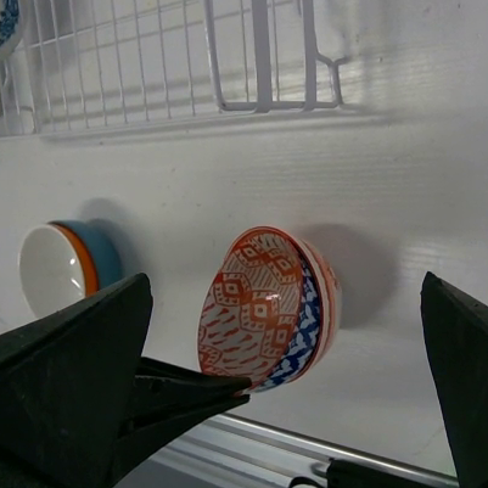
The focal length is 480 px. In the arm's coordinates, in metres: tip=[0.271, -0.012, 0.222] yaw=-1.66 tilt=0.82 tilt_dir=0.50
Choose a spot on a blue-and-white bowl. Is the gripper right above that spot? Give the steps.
Blue-and-white bowl: pixel (299, 351)
Where the gripper would land: (455, 194)
Offset right in the image ≈ -0.067 m
Offset up in the image ≈ -0.091 m
Image right, in the arm's axes = (cos(yaw), sin(yaw)) = (cos(-1.66), sin(-1.66)) = (-0.089, -0.996)
Image up, in the arm's axes = (-sin(yaw), cos(yaw)) = (0.996, -0.089)
Move = offset right × image right + offset up × image up = -0.067 × (-0.089, -0.996) + (-0.091) × (0.996, -0.089) = (-0.085, 0.075) m
Target = tip + move = (0.271, -0.012) + (-0.085, 0.075) = (0.186, 0.063) m
Length of the move = √((-0.085)² + 0.075²) = 0.113 m
Lined up (within 0.02 m)? 0.113 ≥ 0.02, so no
